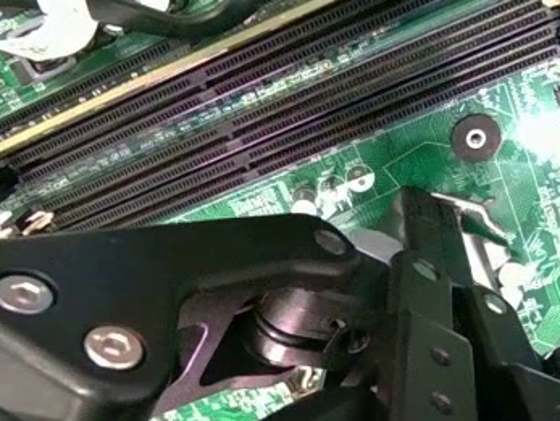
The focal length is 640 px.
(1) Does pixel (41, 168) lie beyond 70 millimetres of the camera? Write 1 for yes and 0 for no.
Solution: 1
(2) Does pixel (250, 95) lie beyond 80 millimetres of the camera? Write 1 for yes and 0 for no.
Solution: 1
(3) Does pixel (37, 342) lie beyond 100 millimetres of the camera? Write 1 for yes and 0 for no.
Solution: 0
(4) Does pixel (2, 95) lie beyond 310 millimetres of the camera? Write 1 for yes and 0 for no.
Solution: 0
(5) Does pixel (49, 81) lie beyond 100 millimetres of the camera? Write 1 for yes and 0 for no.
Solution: 1
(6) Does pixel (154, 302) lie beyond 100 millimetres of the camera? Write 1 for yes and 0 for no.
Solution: 0
